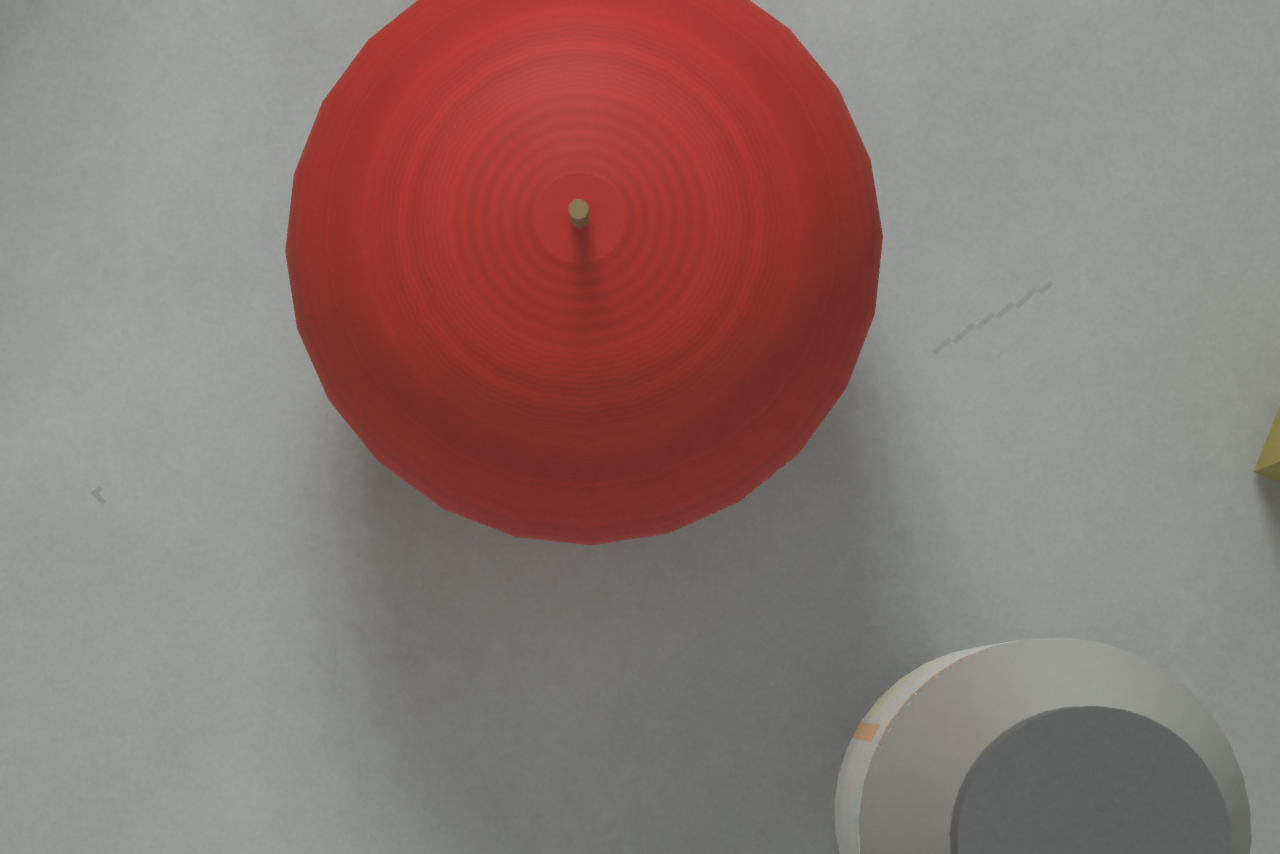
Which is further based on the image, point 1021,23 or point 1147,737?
point 1021,23

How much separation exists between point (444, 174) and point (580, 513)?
49 millimetres

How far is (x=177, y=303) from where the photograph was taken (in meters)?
0.633

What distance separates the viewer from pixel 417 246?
56.4 centimetres

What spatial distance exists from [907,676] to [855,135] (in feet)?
0.247

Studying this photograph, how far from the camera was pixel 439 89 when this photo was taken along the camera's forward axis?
56.7cm

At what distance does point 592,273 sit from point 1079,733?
0.107 meters

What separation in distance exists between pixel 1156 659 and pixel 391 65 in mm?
144

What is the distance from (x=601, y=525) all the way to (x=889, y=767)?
73 mm

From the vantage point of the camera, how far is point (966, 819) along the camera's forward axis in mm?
484

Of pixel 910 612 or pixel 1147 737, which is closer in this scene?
pixel 1147 737

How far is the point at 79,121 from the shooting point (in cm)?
63.5

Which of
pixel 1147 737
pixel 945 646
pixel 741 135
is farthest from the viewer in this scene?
pixel 945 646

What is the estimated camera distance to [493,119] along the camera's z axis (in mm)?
563

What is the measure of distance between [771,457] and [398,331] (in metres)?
0.054

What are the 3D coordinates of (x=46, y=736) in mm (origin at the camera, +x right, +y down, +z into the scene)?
(-85, 44, 630)

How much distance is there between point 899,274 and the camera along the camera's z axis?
0.633 metres

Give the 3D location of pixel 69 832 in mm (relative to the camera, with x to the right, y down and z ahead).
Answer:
(-81, 58, 629)

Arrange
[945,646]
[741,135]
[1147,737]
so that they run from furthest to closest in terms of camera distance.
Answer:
[945,646]
[741,135]
[1147,737]

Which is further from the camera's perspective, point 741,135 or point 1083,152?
point 1083,152

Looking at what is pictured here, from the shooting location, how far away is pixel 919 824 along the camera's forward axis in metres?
0.512

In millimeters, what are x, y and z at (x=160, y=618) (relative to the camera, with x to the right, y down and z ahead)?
(-68, 27, 631)

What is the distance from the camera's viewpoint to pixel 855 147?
58.5cm
